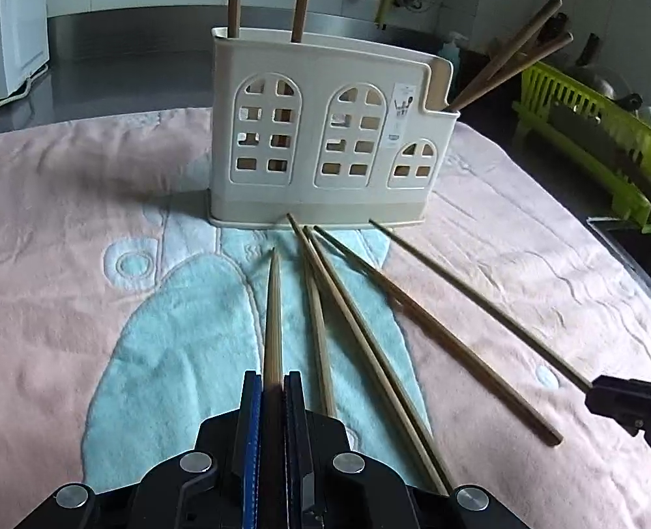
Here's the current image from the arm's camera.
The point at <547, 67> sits 680 millimetres from the camera.
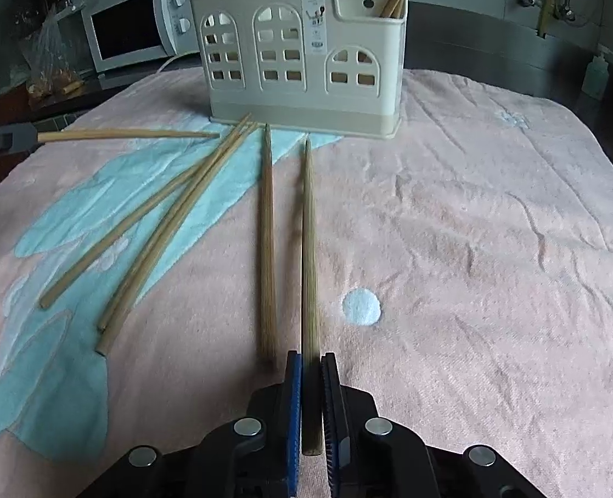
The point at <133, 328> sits 158 millimetres from the camera.
